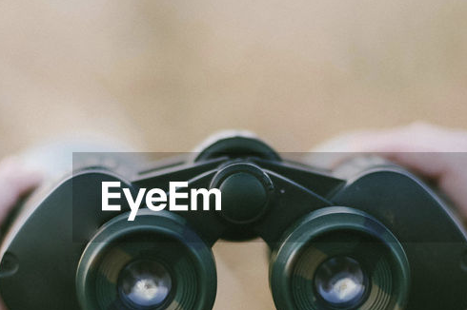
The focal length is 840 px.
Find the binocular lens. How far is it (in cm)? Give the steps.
Location: (146, 281)
Endpoints: (76, 282), (216, 280)
Span in pixels = √((216 − 76)² + (282 − 280)²) = 140 px
True span ≈ 4.9 cm
Depth = focal length × true span / span in pixels = 840 × 4.9 / 140 = 29.4 cm
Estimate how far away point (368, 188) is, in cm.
32.1
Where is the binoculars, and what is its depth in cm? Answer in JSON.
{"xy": [234, 193], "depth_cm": 31.5}
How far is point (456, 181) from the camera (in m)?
0.370
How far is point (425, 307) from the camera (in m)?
0.322
